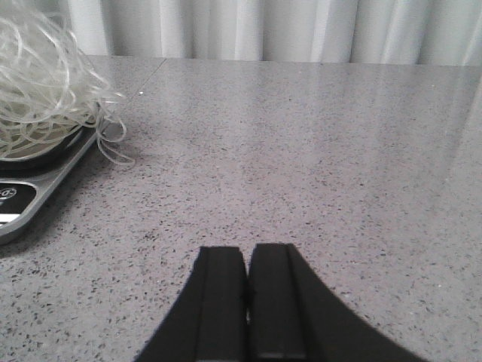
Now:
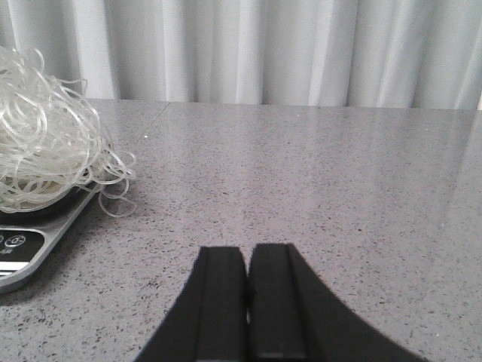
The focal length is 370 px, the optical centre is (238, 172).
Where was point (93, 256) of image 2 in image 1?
[88, 209]
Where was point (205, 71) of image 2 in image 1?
[203, 25]
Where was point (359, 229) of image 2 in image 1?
[361, 184]
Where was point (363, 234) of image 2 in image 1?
[365, 188]
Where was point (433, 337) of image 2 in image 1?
[435, 288]
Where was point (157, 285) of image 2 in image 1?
[153, 238]
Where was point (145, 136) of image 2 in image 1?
[141, 92]
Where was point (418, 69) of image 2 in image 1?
[426, 23]
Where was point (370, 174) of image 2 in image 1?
[373, 130]
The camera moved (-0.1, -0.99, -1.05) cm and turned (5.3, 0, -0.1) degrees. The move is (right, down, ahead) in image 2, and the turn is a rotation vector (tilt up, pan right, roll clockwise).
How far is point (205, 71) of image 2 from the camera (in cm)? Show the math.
Same point in image 1: (203, 25)
Lens distortion: small
Without the rotation = (203, 25) rotated by (-5.3, 0, 0.1) degrees = (204, 63)
Disparity in y = 63 - 71 = -8 px, too small to triangulate
Depth ~ 71.0 cm
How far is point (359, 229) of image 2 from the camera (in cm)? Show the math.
Same point in image 1: (361, 184)
Lens distortion: small
Without the rotation = (361, 184) rotated by (-5.3, 0, 0.1) degrees = (362, 219)
Disparity in y = 219 - 229 = -10 px
Pixels from centre = 219 - 172 = 47 px
Depth = (focal length * move down - pixels from centre * move ahead) / disparity = (370 * (-0.99) - 47 * (-1.05)) / (-10) = (-366.3 - (-49.35)) / (-10) = -316.95 / (-10) = 31.7 cm
